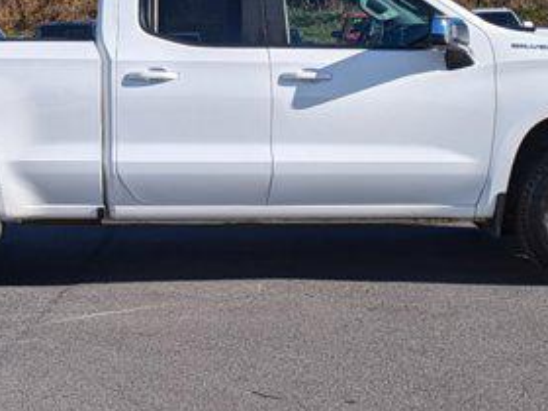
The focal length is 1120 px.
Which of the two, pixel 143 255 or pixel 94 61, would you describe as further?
pixel 143 255

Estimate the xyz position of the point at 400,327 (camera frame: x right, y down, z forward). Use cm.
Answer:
(66, 64, 603)

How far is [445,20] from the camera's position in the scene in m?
6.41

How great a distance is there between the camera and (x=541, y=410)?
482cm

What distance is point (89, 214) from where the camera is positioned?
260 inches

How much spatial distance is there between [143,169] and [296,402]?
2.09m

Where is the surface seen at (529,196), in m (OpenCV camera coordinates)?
(1.49, -0.06, 6.73)

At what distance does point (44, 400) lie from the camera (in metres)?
4.90

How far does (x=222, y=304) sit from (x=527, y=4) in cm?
4023

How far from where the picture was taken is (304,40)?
6.63 metres

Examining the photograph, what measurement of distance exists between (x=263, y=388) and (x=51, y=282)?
2507mm

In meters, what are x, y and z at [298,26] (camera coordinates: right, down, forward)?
(0.15, -1.07, 6.66)

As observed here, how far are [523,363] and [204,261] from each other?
2.81m

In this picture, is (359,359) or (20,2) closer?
(359,359)

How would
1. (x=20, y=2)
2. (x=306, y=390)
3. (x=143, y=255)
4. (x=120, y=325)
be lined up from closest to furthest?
1. (x=306, y=390)
2. (x=120, y=325)
3. (x=143, y=255)
4. (x=20, y=2)

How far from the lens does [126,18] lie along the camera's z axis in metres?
6.54

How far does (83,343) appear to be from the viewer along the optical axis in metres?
5.75

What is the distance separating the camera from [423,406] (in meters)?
4.86

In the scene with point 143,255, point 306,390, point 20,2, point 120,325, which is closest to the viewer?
point 306,390

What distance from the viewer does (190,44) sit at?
6.54 m

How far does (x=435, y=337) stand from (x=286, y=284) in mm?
1344

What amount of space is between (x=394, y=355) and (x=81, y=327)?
1694mm

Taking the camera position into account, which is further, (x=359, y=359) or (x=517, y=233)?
(x=517, y=233)
